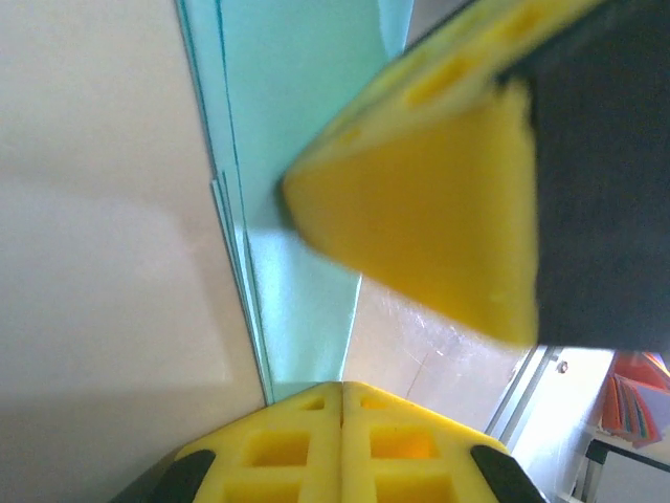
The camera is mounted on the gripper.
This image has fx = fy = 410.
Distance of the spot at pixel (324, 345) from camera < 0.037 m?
No.
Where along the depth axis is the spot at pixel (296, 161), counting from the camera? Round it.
0.07 m.
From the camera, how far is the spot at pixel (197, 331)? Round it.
0.06 m.
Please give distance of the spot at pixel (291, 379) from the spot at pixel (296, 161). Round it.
0.04 m.
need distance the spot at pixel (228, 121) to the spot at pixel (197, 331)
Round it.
0.03 m.
